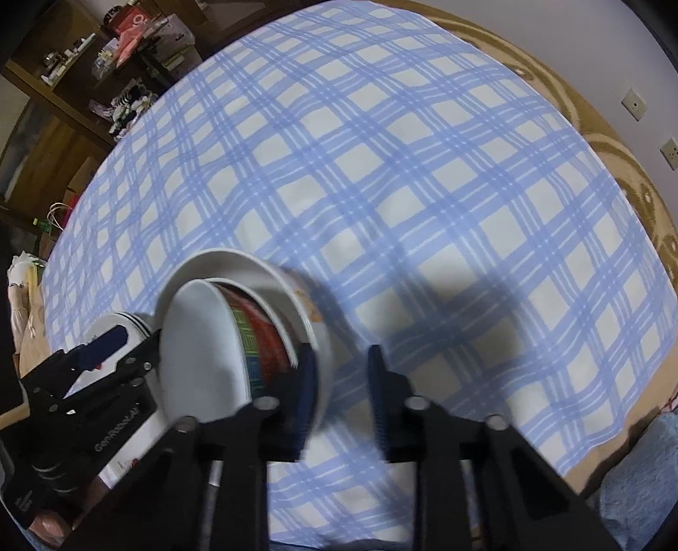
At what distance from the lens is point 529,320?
142mm

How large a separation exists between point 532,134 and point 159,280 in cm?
36.8

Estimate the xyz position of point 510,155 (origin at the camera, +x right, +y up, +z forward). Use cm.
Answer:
(13.6, 9.6, 16.5)

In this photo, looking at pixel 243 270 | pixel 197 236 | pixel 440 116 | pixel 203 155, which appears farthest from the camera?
pixel 203 155

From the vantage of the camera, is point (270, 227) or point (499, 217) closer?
point (499, 217)

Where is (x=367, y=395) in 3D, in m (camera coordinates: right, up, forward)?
(0.019, -0.078, 0.163)

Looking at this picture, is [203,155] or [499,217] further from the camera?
[203,155]

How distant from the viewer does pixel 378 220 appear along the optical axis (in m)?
0.178

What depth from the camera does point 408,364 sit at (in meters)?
0.160

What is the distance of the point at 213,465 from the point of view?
0.198 ft

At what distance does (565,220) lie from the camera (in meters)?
0.146

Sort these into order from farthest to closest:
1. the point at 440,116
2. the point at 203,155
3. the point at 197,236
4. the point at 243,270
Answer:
the point at 203,155
the point at 197,236
the point at 440,116
the point at 243,270

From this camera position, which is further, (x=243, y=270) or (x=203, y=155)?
(x=203, y=155)

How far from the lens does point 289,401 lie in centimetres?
8.2

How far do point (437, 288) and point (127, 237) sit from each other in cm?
32.8

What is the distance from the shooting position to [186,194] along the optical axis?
221 millimetres

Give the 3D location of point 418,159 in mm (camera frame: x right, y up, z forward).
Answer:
(59, 87, 181)

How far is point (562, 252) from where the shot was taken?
144 millimetres

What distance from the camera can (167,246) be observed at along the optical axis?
0.710 ft

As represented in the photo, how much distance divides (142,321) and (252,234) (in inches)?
5.17

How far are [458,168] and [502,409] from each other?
173 millimetres

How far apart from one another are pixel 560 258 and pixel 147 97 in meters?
1.523

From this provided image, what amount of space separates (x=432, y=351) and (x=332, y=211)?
4.59 inches
